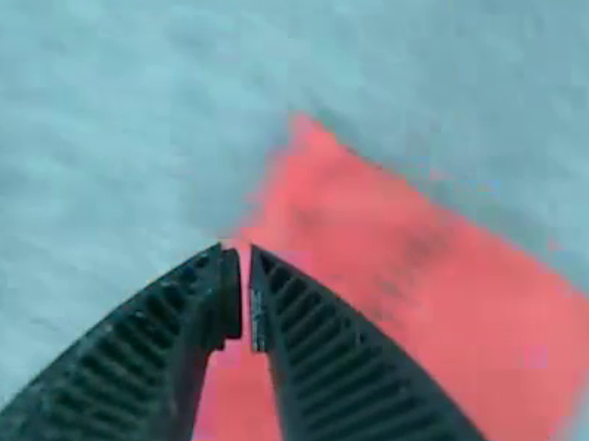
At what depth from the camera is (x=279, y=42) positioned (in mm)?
291

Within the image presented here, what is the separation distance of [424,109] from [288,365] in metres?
0.227

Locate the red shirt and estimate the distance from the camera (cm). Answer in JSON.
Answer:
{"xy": [428, 291], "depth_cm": 31.7}

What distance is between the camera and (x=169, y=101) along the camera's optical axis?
0.284 meters

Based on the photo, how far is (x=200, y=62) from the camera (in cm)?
28.4

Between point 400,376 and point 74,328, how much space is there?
22.0cm

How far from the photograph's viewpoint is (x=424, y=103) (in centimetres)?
31.0

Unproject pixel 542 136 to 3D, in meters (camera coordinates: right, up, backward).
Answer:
(0.118, 0.040, -0.326)

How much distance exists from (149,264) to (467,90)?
0.166 m

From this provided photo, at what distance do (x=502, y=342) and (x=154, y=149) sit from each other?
187 millimetres

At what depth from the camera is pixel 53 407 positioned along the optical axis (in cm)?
9.2

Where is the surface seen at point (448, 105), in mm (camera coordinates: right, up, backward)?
(71, 53, -313)

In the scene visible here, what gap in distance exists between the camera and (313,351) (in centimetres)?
10.7

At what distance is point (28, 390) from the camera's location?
0.095 metres

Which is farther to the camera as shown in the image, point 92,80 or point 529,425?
point 529,425

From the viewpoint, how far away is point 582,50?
32.4 cm

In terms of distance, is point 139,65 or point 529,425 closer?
point 139,65

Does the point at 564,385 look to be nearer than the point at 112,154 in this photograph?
No
